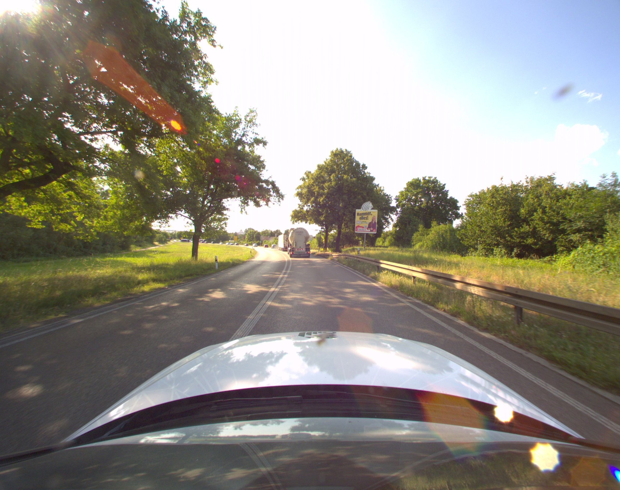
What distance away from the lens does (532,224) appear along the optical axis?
48.3 ft

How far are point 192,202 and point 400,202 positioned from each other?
4796 centimetres

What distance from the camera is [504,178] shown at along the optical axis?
18568 mm

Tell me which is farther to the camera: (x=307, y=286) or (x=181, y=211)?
(x=181, y=211)

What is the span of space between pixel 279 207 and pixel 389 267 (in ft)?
64.3

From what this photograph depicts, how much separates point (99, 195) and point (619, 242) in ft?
93.3

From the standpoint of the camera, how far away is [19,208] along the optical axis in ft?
45.8

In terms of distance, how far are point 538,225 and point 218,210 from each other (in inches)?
997

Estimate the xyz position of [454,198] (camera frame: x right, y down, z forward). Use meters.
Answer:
(30.20, -9.62, 50.17)

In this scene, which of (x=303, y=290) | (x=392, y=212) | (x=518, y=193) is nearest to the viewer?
(x=303, y=290)

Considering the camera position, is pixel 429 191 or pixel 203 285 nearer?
pixel 203 285

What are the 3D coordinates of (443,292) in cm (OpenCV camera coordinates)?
(333, 124, 597)

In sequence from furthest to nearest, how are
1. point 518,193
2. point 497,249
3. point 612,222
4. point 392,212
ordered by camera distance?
point 392,212 > point 518,193 > point 497,249 > point 612,222

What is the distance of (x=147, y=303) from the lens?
21.2 feet

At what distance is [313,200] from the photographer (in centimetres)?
3036

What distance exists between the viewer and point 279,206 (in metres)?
27.5

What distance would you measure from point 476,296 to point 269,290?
19.0 feet

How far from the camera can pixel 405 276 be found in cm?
924

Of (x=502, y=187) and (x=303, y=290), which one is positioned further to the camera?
(x=502, y=187)

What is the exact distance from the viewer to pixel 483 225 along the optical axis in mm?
17912

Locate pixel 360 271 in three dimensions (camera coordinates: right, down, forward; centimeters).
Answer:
(259, 157, 1313)

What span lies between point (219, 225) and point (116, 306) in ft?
62.6

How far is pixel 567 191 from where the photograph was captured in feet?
50.3
